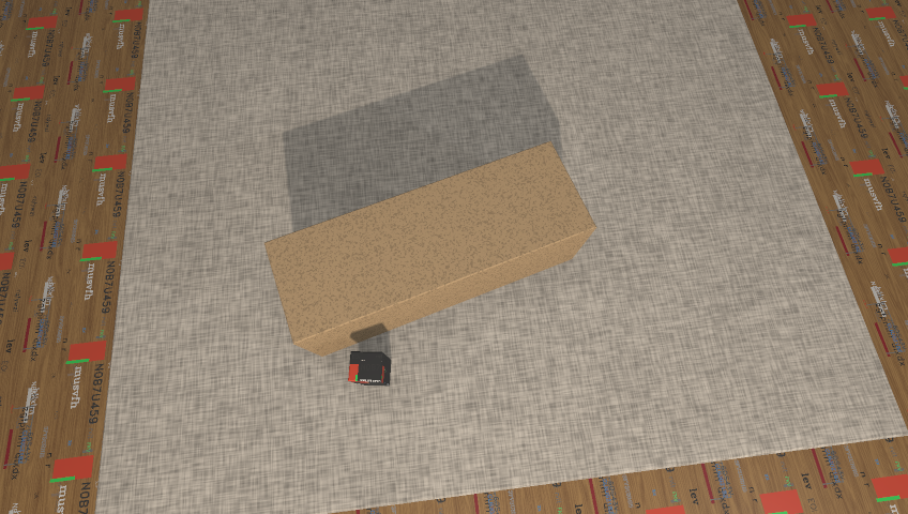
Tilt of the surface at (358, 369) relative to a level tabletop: 0 degrees
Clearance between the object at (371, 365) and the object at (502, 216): 14 mm
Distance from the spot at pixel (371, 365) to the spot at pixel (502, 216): 143 mm
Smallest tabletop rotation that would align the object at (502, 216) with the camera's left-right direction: 22 degrees
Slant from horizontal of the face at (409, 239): 0 degrees
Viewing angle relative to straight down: 18 degrees
